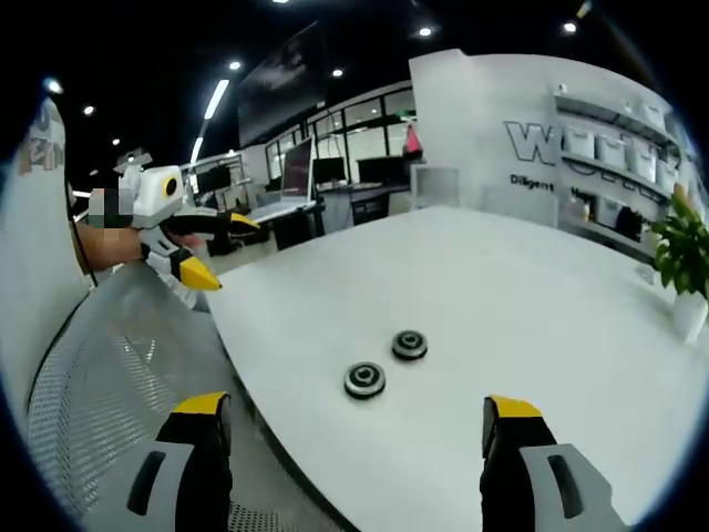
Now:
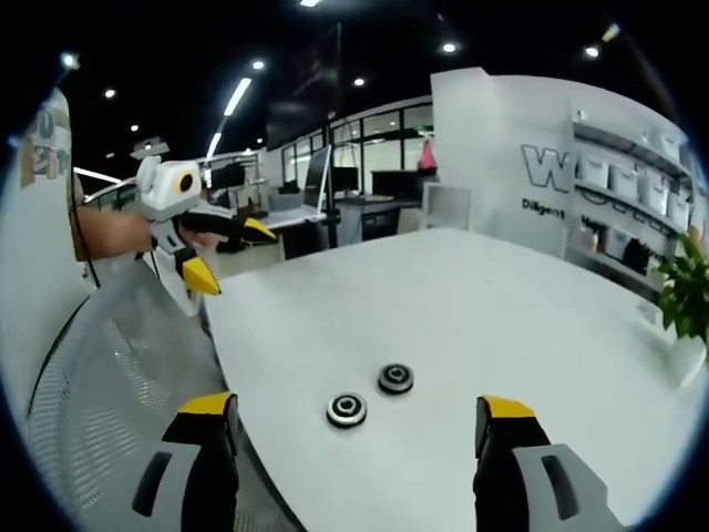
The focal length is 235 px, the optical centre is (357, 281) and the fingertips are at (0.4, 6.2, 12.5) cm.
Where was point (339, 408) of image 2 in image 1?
[357, 378]
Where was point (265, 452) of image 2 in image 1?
[283, 433]
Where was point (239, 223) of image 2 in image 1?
[226, 220]
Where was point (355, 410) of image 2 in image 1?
[373, 379]
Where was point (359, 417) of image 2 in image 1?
[378, 386]
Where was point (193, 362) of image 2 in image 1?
[198, 356]
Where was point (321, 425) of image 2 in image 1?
[340, 397]
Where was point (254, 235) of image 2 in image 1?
[241, 228]
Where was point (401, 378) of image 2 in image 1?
[415, 344]
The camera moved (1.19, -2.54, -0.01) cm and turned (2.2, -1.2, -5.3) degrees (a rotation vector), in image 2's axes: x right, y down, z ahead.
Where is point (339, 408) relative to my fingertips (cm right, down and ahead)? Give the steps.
In image 1: (357, 378)
Lens distortion: too large to triangulate
Depth by eye ≈ 21.6 cm
Right of the camera ≈ -1.8 cm
Down from the camera ≈ 13.1 cm
Offset = (right, down, depth) - fingertips = (-1.8, 13.1, 21.6) - (0.4, 6.2, 12.5) = (-2.2, 6.9, 9.1) cm
Between the fingers? no
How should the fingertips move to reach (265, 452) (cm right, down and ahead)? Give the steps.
In image 1: (283, 433)
Lens distortion: too large to triangulate
Depth by eye ≈ 17.5 cm
Right of the camera ≈ -9.2 cm
Down from the camera ≈ 17.2 cm
Offset = (right, down, depth) - fingertips = (-9.2, 17.2, 17.5) - (0.4, 6.2, 12.5) = (-9.6, 11.0, 5.0) cm
Between the fingers? no
